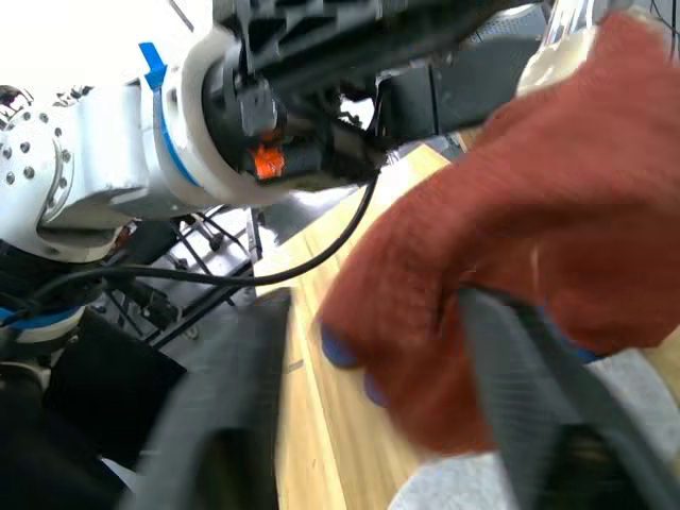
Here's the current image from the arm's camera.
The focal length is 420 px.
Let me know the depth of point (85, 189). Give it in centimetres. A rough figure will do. Around 18 cm.
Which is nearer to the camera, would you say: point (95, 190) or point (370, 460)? Point (95, 190).
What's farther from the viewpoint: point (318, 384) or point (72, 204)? Point (318, 384).
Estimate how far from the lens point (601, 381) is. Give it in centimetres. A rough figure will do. Around 6 cm.
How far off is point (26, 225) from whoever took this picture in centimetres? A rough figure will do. Around 19 cm.
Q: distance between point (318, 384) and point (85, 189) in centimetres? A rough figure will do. Around 27 cm.
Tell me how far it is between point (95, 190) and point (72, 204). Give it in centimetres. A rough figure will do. Around 2 cm.
